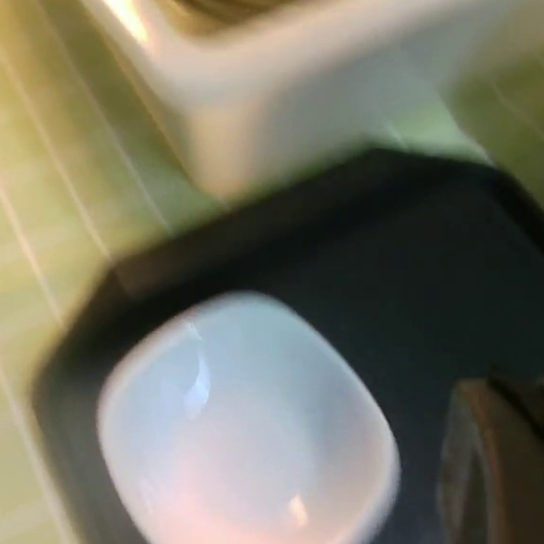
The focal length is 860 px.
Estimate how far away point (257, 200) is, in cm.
46.4
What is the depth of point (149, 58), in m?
0.352
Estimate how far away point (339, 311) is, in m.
0.445
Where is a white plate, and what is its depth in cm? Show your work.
Pixel: (245, 433)
Edge pixels: (98, 418), (385, 418)
Size in the image = 385 - 98 = 287 px
Actual size ≈ 13.7 cm
Distance = focal length * actual size / size in the image = 860 * 13.7 / 287 = 41.1 cm
